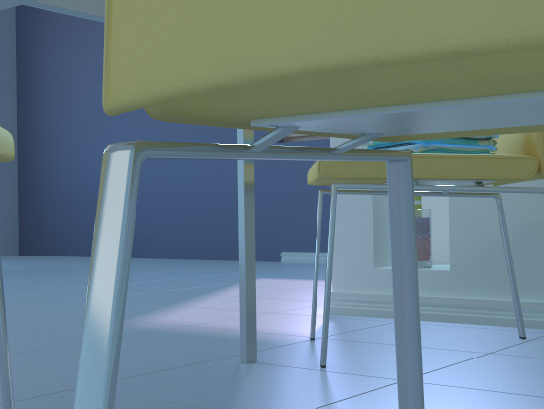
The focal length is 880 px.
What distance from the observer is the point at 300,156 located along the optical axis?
63cm

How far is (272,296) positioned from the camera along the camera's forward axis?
2990 millimetres

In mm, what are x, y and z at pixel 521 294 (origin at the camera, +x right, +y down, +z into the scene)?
(592, 215, 2136)

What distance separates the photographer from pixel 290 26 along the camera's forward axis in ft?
1.30

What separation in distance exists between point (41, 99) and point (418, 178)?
17.8 ft

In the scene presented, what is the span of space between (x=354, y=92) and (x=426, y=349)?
1431 mm

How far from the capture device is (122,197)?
0.47m

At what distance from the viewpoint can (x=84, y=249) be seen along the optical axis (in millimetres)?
6257

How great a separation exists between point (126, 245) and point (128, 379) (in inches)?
41.0

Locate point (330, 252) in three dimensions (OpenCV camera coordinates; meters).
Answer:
(0.10, 0.08, 1.56)

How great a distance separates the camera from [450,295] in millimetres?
2240

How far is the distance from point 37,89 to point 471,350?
5393mm

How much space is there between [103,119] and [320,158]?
5.65m

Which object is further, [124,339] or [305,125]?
[124,339]

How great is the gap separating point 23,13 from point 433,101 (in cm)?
667

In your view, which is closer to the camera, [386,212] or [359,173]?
[359,173]

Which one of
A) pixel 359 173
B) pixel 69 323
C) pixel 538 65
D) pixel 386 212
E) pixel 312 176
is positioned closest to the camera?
pixel 538 65

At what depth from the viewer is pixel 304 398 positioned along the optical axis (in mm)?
1310

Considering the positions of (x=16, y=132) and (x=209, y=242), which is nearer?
(x=209, y=242)

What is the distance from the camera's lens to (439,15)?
356 mm

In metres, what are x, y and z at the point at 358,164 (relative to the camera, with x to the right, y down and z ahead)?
(0.15, -0.07, 1.57)

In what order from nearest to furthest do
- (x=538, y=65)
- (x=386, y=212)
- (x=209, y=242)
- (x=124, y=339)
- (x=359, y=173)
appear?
1. (x=538, y=65)
2. (x=359, y=173)
3. (x=124, y=339)
4. (x=386, y=212)
5. (x=209, y=242)

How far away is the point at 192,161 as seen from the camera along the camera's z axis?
5650 millimetres
